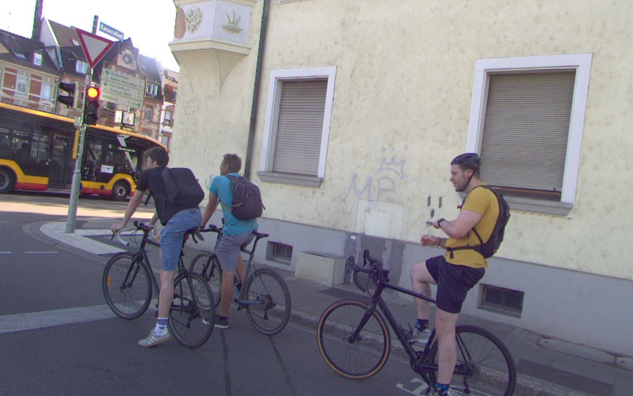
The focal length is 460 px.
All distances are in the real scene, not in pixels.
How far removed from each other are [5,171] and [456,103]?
56.9ft

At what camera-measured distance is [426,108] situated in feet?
23.3

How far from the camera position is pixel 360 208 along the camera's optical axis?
25.3ft

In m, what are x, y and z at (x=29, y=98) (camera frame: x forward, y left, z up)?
(54.77, 32.14, 10.78)

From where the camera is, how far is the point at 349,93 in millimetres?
7952

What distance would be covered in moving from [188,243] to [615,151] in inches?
205

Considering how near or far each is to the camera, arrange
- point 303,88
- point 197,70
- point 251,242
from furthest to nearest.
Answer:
point 197,70, point 303,88, point 251,242

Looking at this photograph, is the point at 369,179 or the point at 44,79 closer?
the point at 369,179

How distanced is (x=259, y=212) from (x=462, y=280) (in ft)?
7.97

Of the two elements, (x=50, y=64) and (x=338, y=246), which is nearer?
(x=338, y=246)

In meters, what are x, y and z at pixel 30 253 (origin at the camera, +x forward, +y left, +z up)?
(8.01, 4.71, -0.89)

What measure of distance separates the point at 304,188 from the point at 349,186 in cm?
95

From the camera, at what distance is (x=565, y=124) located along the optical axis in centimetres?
610

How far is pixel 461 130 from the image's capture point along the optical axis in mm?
6739

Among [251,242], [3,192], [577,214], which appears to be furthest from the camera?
[3,192]

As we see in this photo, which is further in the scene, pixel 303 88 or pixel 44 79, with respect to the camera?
pixel 44 79

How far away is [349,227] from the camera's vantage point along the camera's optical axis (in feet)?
25.6

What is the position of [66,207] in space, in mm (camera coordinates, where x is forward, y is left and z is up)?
(16710, 8630, -320)

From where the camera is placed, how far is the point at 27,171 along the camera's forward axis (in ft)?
60.6

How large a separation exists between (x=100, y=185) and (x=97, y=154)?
133 cm

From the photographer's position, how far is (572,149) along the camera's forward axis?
588 centimetres

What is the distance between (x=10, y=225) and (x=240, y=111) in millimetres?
6030

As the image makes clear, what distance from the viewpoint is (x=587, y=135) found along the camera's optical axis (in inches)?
228
